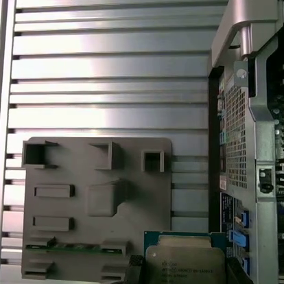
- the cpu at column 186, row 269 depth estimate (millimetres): 143
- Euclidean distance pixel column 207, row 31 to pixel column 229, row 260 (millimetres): 344
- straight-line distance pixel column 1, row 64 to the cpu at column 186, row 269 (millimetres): 425
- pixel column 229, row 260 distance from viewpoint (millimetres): 146
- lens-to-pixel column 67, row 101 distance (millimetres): 416
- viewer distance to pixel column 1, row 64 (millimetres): 430
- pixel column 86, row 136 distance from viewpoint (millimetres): 409
